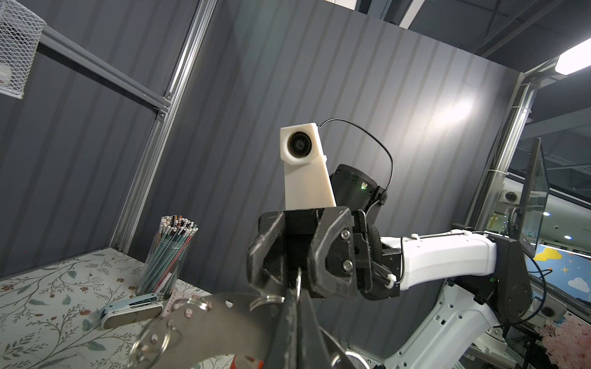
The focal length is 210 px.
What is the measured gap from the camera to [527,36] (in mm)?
2181

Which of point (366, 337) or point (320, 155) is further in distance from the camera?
point (366, 337)

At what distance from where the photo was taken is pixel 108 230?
648 mm

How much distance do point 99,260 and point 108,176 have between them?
0.720 ft

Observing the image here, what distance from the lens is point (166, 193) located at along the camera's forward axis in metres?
0.693

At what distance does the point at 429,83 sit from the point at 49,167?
3.298 feet

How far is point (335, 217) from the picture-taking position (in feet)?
0.494

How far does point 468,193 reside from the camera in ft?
2.092

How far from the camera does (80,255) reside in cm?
58.4

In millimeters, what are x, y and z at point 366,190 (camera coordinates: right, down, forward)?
(86, 6, 254)

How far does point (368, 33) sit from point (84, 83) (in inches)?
30.05

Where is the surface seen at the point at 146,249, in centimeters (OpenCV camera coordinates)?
(-50.4, 20.3, 69.6)

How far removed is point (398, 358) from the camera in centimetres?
34.9

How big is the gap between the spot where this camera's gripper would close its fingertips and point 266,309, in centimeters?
1.5

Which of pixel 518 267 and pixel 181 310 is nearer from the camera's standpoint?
pixel 181 310

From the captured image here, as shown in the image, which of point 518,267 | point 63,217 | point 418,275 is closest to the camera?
point 418,275

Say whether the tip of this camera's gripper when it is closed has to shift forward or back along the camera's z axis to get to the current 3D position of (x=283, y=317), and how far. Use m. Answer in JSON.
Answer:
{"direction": "back", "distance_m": 0.018}

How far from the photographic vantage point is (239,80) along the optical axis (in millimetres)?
680

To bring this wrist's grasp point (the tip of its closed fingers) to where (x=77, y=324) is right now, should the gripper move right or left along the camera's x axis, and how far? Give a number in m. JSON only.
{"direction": "left", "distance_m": 0.414}

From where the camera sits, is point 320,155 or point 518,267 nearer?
point 320,155

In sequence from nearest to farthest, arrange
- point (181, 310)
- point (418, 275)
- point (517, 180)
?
point (181, 310) → point (418, 275) → point (517, 180)

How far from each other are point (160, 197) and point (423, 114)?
2.916 ft

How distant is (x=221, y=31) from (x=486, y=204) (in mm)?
966

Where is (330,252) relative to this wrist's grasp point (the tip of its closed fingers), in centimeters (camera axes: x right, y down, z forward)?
(2.7, -0.3, 6.3)

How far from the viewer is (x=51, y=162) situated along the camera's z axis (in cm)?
44.9

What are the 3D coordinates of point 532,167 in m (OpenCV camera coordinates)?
(0.541, -0.037, 0.473)

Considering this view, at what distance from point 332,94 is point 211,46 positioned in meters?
0.429
